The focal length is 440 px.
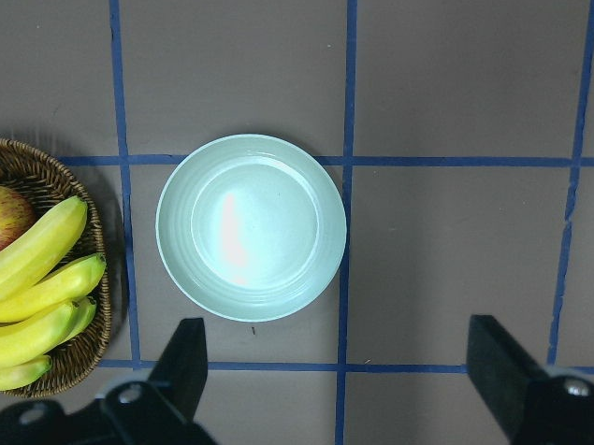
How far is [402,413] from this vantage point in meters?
0.510

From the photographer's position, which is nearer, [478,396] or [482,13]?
[482,13]

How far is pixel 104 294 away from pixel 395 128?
0.347m

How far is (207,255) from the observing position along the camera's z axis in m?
0.475

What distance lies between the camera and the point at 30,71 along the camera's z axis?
0.454 m

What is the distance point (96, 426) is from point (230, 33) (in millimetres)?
418

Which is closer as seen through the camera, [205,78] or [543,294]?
[205,78]

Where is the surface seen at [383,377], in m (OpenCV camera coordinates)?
(0.100, 0.178, 0.502)

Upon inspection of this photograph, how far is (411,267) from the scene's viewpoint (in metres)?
0.478

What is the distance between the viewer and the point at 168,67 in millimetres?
448

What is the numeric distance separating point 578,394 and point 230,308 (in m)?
0.402

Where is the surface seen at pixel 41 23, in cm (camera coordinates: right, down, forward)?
(-25.9, -20.2, 44.5)

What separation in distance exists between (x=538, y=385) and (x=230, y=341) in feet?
1.402

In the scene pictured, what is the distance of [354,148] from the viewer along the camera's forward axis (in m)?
0.456

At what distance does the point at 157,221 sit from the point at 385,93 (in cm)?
26.8

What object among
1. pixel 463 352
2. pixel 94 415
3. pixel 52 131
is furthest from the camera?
pixel 463 352

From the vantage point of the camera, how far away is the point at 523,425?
86 mm

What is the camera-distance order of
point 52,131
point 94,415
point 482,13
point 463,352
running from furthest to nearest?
point 463,352 > point 52,131 > point 482,13 > point 94,415

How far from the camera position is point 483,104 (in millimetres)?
444

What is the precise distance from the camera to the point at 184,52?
0.445m

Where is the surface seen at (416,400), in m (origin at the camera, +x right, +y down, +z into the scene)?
(0.139, 0.207, 0.506)

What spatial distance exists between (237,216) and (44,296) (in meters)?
0.201

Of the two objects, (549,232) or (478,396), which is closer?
(549,232)
